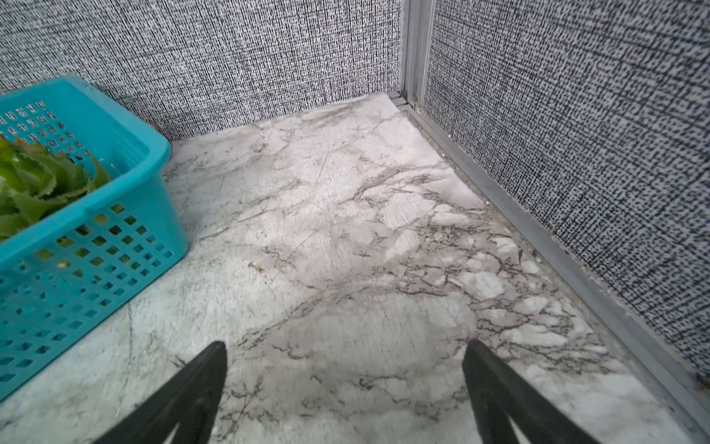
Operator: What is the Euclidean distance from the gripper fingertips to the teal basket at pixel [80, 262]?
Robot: 20.1 cm
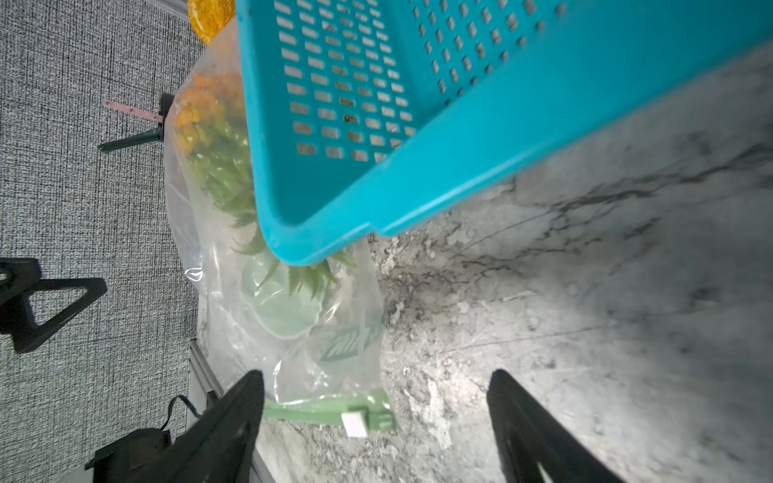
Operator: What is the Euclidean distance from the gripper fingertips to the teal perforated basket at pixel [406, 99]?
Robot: 14.6 cm
